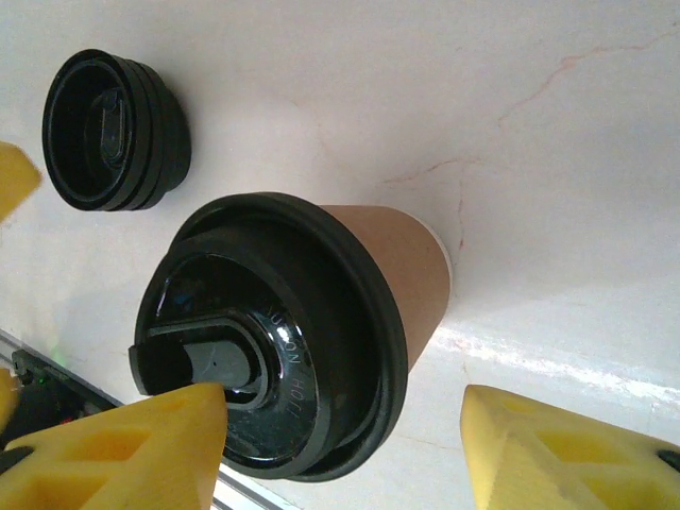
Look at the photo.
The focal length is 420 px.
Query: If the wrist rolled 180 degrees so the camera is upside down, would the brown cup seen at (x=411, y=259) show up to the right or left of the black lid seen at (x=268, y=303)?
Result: Left.
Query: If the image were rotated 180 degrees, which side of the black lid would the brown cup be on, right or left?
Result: Left.
